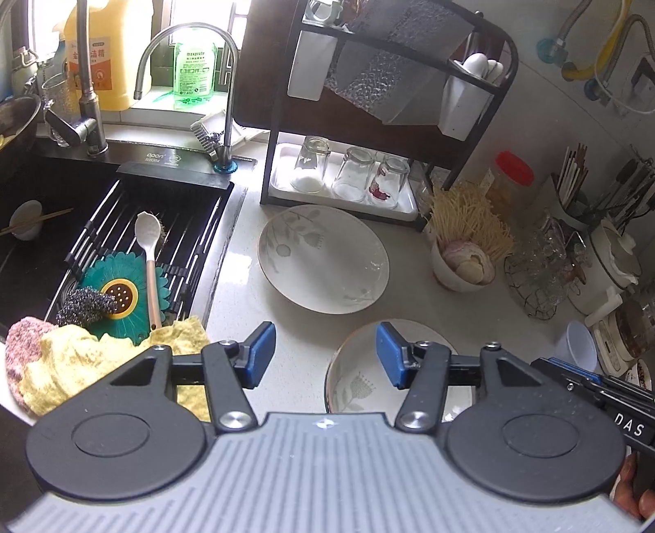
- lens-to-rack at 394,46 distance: 29.4cm.
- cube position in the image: Not visible.
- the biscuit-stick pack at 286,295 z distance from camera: No biscuit-stick pack in view.
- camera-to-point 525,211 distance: 57.7cm.
